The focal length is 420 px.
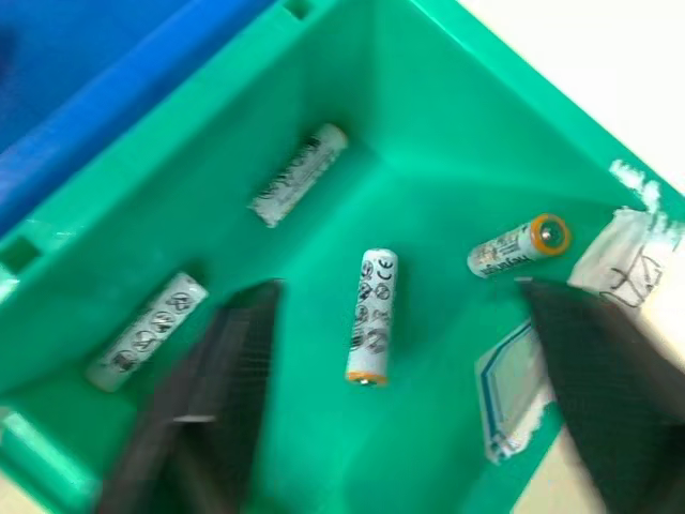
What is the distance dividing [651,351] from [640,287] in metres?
0.048

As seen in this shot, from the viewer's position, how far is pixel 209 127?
0.342ft

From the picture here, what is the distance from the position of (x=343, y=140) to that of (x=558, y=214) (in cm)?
8.9

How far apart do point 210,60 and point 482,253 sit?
4.87 inches

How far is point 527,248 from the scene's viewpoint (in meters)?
0.141

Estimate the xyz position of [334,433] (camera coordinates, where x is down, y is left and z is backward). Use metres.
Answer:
(0.070, 0.001, -0.167)

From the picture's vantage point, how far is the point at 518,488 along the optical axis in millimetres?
100

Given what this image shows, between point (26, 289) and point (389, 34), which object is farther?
point (389, 34)

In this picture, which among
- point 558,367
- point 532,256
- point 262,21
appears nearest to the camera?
point 558,367

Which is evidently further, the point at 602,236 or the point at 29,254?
the point at 602,236

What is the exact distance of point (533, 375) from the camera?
0.105 meters

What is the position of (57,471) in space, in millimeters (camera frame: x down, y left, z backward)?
(54, 71, -106)

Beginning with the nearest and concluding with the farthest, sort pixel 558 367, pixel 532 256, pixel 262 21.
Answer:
pixel 558 367 < pixel 262 21 < pixel 532 256

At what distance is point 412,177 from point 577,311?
0.373 ft

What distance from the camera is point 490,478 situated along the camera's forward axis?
10.2 centimetres

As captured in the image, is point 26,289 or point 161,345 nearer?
point 26,289

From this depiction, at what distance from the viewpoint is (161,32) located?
100 mm

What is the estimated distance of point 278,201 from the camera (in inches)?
6.69

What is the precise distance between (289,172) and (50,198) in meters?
0.096

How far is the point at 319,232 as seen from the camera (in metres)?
0.187

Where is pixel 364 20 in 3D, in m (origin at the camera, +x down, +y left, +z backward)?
(-0.068, -0.008, -0.120)

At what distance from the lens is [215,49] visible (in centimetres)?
10.4
